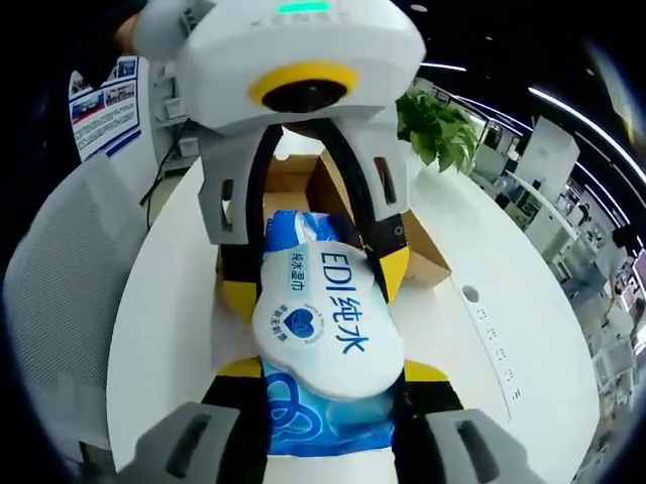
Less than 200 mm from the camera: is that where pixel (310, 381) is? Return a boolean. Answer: true
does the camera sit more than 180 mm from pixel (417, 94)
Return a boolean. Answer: true
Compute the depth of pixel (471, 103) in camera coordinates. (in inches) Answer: 145.7 in
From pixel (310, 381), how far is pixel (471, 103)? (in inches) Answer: 272.8 in
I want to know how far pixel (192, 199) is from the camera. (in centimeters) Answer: 38.6 cm
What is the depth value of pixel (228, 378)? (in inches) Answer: 2.8 in
